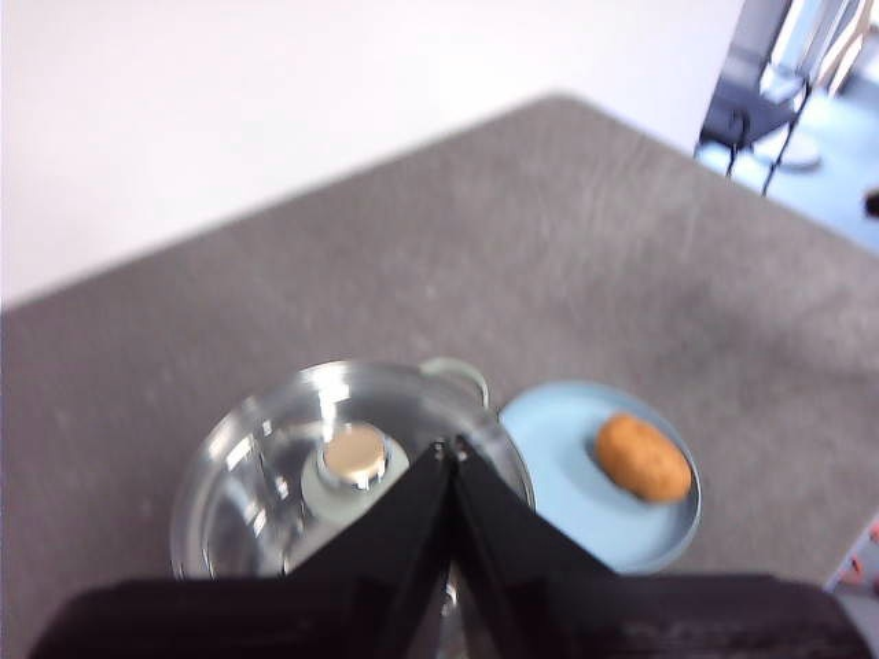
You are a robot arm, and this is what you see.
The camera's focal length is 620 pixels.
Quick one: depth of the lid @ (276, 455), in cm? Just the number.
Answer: 47.5
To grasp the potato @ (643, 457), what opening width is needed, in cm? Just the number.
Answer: 6.6
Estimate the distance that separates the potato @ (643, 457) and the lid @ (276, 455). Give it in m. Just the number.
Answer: 0.323
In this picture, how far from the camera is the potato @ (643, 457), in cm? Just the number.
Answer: 57.0
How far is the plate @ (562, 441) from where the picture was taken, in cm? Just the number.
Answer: 63.5
